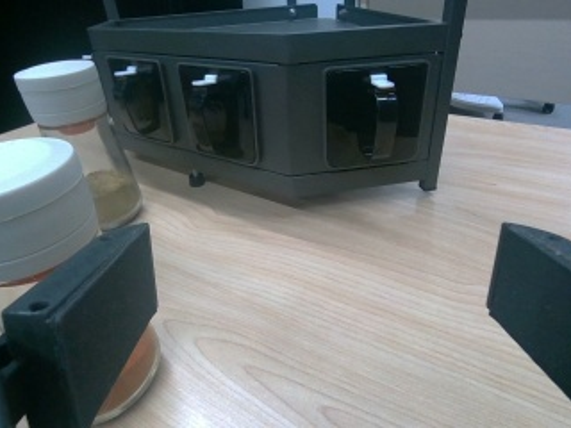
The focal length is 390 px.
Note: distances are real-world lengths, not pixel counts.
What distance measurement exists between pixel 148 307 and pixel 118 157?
285 mm

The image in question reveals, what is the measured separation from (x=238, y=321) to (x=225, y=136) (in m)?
0.174

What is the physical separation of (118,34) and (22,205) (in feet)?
1.075

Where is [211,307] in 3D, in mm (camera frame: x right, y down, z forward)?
(-51, 65, 270)

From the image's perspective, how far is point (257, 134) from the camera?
34.2 cm

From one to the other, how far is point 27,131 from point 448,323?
684 millimetres

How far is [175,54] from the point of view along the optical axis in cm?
36.1

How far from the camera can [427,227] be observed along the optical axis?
336mm

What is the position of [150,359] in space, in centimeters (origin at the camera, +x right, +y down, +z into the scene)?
(-7.4, 8.1, 21.5)

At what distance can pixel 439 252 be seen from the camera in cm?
30.5

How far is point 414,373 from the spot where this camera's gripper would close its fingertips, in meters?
0.147

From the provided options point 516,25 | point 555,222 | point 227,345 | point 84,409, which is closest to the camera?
point 84,409

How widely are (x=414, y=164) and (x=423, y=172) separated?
0.046 ft

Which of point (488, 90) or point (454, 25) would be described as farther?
point (488, 90)

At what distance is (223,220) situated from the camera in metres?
0.364

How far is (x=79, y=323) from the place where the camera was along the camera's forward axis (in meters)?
0.064

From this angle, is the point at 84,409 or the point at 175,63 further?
the point at 175,63

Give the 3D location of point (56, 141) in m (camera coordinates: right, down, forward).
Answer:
(-0.097, -0.031, 0.164)

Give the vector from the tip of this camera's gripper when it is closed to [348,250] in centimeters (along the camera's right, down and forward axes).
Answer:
(4.2, 2.3, 20.3)

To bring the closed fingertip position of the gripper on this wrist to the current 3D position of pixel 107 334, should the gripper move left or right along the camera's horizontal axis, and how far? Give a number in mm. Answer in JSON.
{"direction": "left", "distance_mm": 43}

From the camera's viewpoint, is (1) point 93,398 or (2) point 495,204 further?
(2) point 495,204

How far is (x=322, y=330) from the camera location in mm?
247

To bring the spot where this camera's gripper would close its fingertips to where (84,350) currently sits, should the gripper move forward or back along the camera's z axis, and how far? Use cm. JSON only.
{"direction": "back", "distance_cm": 4.7}

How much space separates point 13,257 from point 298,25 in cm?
46.4

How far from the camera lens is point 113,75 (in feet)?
1.300

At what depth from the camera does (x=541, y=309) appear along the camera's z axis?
0.078 m

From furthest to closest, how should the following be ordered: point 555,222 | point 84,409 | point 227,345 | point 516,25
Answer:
point 516,25 → point 555,222 → point 227,345 → point 84,409
